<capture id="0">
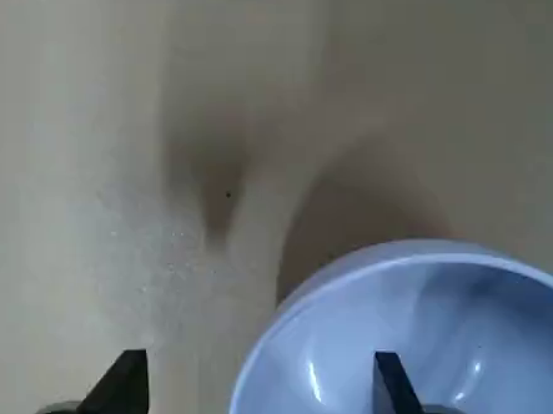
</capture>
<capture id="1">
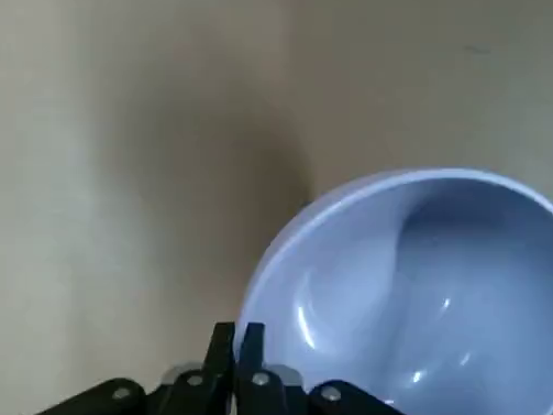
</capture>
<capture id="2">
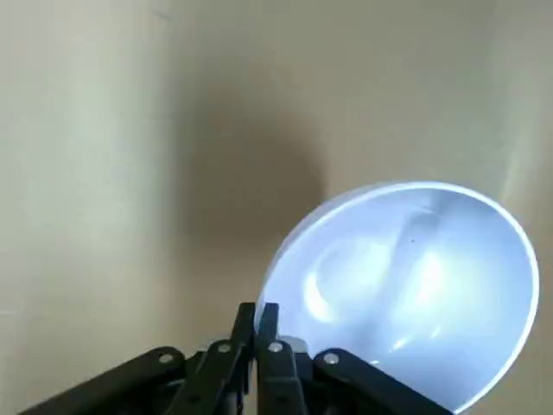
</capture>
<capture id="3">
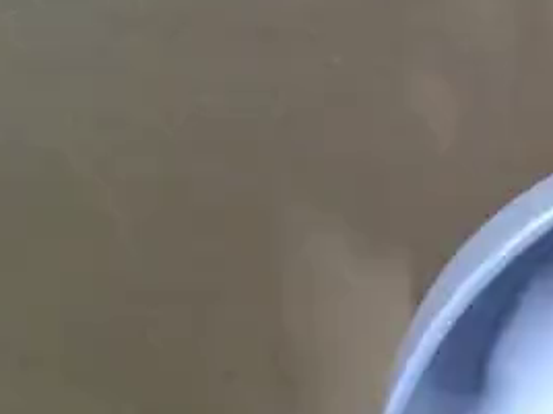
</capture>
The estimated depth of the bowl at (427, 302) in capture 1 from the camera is 187 millimetres.
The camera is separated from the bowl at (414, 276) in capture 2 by 179 millimetres.
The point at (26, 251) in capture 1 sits 239 millimetres from the camera.
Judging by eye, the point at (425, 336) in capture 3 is 125 millimetres from the camera.
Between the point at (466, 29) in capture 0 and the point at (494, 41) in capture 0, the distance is 12 millimetres.
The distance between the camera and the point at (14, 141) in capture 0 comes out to 200 millimetres.
